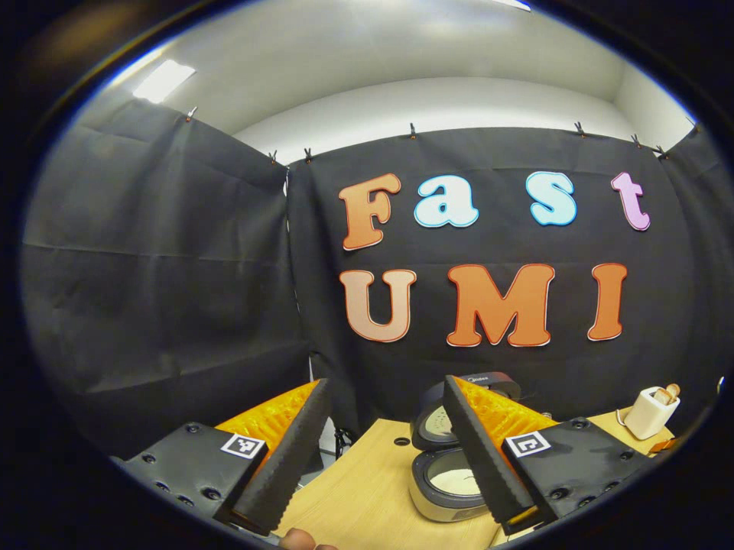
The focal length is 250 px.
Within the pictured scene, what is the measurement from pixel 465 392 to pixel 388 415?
0.995m

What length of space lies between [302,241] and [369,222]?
0.334 meters

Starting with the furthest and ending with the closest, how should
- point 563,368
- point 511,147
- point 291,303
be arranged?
1. point 291,303
2. point 511,147
3. point 563,368

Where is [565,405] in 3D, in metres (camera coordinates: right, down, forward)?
(0.711, 0.542, 0.537)

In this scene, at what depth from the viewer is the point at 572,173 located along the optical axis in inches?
22.66

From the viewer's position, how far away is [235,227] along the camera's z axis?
805mm

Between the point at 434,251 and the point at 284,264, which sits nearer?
the point at 434,251

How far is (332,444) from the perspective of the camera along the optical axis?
0.995 m

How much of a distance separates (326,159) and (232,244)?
62.4 centimetres

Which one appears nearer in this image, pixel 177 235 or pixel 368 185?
pixel 177 235

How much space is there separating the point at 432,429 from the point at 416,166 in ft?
3.091

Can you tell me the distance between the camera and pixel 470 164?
2.458 feet

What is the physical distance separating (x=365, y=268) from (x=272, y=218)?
1.612 ft

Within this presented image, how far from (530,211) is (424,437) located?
79.6cm

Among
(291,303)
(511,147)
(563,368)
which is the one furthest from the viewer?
(291,303)

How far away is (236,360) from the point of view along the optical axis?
706 mm

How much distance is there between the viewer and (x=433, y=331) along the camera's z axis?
0.786 metres

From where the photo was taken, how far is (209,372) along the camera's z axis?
0.593m

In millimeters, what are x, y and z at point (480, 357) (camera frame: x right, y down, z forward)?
(374, 315, 706)

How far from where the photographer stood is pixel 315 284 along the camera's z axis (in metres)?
1.025

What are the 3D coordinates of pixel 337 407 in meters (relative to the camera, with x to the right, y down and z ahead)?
(-0.149, 0.708, 0.991)

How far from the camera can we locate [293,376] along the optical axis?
92.1cm

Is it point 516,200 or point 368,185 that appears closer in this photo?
point 516,200
